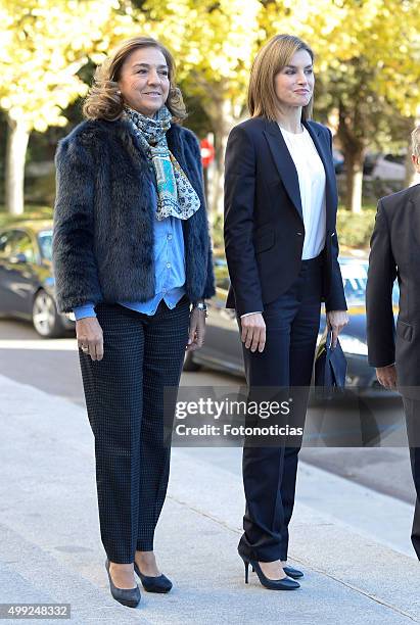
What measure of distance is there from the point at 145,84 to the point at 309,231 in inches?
31.3

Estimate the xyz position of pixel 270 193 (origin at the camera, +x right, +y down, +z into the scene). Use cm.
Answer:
(22, -43, 417)

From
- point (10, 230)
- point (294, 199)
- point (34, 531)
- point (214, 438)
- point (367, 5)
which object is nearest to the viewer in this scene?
point (294, 199)

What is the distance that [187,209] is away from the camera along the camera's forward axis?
4.10 m

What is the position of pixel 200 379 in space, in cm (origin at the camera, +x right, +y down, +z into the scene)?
(-9, 65, 1111)

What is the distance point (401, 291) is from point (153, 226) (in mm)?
887

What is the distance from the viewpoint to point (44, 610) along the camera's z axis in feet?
12.7

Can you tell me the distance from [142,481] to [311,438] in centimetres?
456

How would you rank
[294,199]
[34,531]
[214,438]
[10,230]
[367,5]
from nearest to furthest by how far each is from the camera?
[294,199] → [34,531] → [214,438] → [10,230] → [367,5]

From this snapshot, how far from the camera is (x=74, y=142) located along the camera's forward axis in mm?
3977

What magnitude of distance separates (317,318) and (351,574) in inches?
41.4

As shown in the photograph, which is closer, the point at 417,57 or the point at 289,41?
the point at 289,41

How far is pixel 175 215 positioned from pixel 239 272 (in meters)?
0.32

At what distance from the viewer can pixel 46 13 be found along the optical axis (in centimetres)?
1775

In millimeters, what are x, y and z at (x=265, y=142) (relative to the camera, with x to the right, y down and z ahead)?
(200, -617, 4176)

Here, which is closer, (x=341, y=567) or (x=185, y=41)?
(x=341, y=567)

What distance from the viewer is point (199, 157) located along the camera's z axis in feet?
14.2

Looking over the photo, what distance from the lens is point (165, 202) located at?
402 centimetres

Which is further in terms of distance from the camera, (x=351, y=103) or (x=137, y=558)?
(x=351, y=103)

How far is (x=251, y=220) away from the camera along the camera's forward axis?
417 centimetres

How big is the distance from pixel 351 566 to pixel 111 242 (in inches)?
67.8

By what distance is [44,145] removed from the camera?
132 ft

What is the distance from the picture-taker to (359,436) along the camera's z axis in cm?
933
